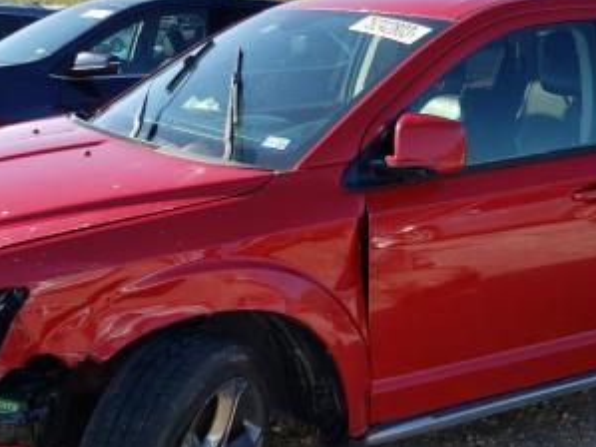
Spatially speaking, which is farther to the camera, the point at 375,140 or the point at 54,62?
the point at 54,62

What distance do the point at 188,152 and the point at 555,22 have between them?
1498 mm

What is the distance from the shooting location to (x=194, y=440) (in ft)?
9.47

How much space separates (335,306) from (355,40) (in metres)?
1.10

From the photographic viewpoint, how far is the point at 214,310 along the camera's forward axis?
2.81 m

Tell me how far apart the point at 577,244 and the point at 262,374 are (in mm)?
1278

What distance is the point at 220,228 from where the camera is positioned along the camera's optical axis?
2842 millimetres

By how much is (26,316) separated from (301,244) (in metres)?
0.85

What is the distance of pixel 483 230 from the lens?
3295mm

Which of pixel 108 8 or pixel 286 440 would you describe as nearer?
pixel 286 440

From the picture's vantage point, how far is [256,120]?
339 cm

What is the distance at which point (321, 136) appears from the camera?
10.3ft

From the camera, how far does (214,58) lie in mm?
4026

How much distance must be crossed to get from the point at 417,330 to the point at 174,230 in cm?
94

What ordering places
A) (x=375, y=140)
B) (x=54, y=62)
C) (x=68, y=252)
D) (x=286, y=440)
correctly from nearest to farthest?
(x=68, y=252)
(x=375, y=140)
(x=286, y=440)
(x=54, y=62)

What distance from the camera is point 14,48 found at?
6883 mm

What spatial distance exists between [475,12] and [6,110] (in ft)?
12.4

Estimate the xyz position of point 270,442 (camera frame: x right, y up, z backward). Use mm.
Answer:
(-114, -900, -3974)

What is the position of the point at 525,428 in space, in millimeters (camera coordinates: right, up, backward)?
(997, -896, -4188)

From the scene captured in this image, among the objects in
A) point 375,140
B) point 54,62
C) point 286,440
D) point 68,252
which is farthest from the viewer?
point 54,62

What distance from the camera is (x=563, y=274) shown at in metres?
3.54

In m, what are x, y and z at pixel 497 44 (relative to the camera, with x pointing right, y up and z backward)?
(0.73, 0.65, -3.49)
